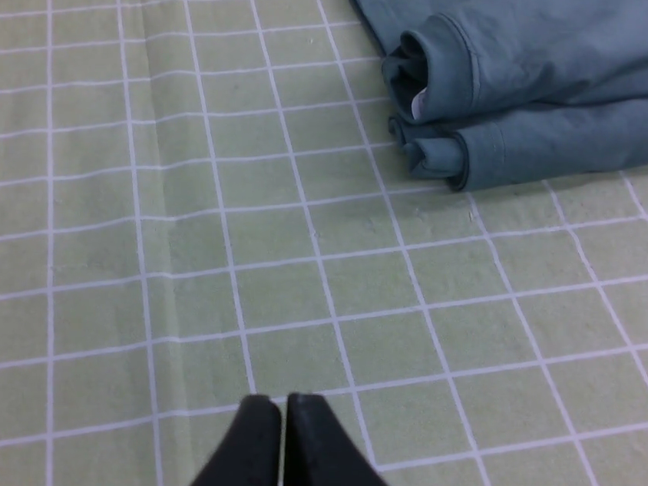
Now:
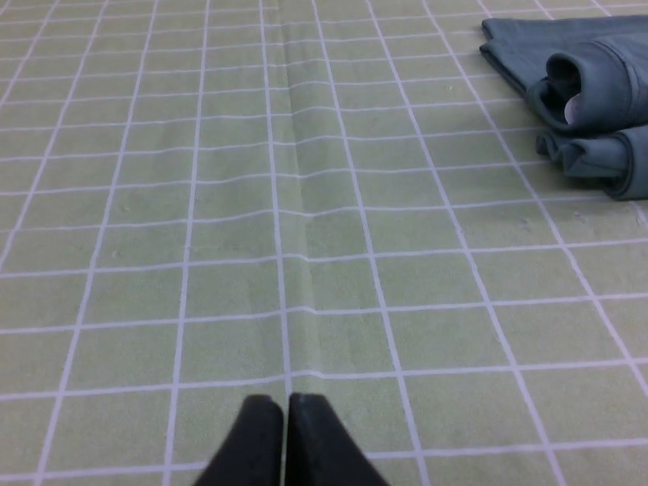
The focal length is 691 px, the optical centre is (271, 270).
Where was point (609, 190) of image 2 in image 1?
[448, 183]
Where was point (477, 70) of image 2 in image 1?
[338, 15]
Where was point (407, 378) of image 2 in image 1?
hidden
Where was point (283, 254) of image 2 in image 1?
[147, 273]
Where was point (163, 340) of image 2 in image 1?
[34, 383]
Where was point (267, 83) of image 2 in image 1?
[122, 32]
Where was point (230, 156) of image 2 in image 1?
[87, 140]
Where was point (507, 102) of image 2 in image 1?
[365, 62]
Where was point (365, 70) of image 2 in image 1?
[226, 14]
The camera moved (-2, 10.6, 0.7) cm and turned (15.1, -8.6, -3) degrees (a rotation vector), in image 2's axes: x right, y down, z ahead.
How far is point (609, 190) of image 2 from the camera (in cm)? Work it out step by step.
Same point in image 1: (448, 183)
Lens distortion: small
With the camera's turn undone = (448, 183) rotated by (-15.1, 8.6, 3) degrees = (565, 380)
Disparity in y = 380 − 190 = 190 px
Pixels from centre = 380 − 270 = 110 px
Depth = (focal length × move down − pixels from centre × move ahead) / disparity = (691 × 10.6 − 110 × 0.7) / 190 = (7324.6 − 77) / 190 = 7247.6 / 190 = 38.1 cm
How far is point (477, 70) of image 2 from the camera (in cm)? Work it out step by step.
Same point in image 1: (338, 15)
Lens distortion: small
With the camera's turn undone = (338, 15) rotated by (-15.1, 8.6, 3) degrees = (447, 210)
Disparity in y = 210 − 70 = 140 px
Pixels from centre = 210 − 270 = -60 px
Depth = (focal length × move down − pixels from centre × move ahead) / disparity = (691 × 10.6 − (-60) × 0.7) / 140 = (7324.6 − (-42)) / 140 = 7366.6 / 140 = 52.6 cm
